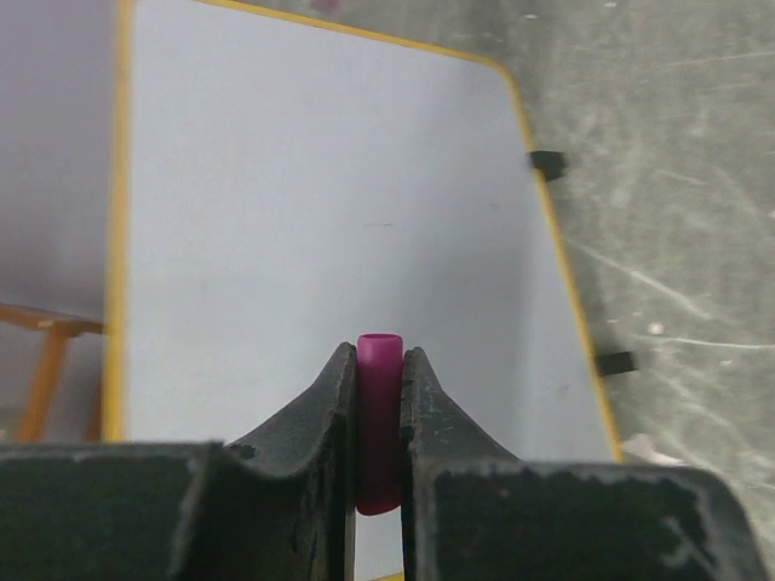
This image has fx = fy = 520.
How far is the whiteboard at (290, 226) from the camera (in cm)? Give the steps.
Real span ≈ 27.4 cm
Opposite edges: (121, 218), (558, 239)
Span in pixels = sqrt((558 - 121)^2 + (239 - 218)^2) = 438 px
Depth = focal length * real span / span in pixels = 520 * 27.4 / 438 = 32.5 cm
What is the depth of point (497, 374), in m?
0.310
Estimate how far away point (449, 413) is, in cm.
9.4
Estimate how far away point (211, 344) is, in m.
0.243
